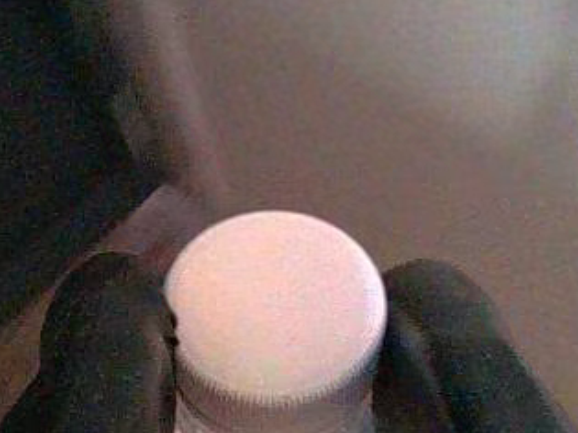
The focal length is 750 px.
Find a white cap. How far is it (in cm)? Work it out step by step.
Location: (276, 294)
Opposite edges: (178, 341), (383, 314)
Span in the image = sqrt((383 - 178)^2 + (341 - 314)^2) = 207 px
Physical span ≈ 2.5 cm
Distance = focal length * physical span / span in the image = 750 * 2.5 / 207 = 9.1 cm
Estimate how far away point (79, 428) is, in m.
0.065
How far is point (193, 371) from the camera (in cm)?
8.7
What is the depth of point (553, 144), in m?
0.287
